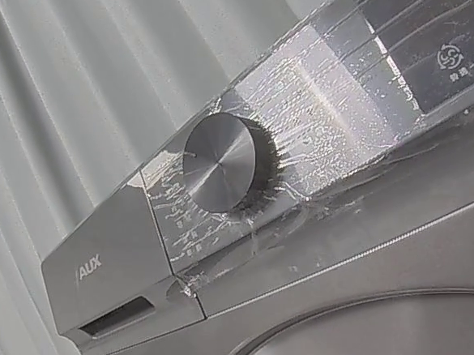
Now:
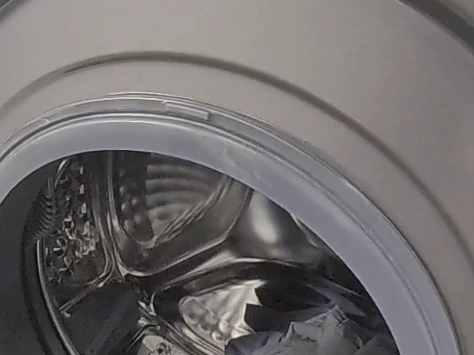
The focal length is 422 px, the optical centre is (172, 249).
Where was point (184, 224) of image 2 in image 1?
out of view
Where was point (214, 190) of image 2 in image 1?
hidden
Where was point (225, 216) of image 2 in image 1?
out of view
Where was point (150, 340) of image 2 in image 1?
out of view
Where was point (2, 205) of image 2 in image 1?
out of view
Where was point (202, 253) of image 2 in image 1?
out of view
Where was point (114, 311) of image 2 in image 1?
out of view
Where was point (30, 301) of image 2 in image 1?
out of view
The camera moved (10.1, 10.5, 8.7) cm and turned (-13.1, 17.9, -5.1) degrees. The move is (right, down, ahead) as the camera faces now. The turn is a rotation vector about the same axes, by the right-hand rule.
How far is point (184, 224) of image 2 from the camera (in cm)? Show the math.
In image 1: out of view, so can't triangulate
Estimated depth ~ 53.5 cm
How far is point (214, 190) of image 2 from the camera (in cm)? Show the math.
In image 1: hidden, so can't triangulate
Estimated depth ~ 49.4 cm
